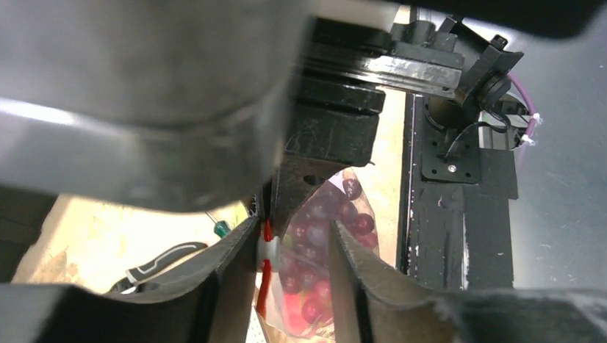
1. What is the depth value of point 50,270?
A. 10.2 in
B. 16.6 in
B
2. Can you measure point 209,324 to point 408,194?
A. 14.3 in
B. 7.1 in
A
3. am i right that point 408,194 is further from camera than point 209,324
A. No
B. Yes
B
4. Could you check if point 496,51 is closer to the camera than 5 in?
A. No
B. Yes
A
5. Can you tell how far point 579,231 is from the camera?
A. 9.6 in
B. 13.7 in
B
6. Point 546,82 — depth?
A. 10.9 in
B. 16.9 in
B
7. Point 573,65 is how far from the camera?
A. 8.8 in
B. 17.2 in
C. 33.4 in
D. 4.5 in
B
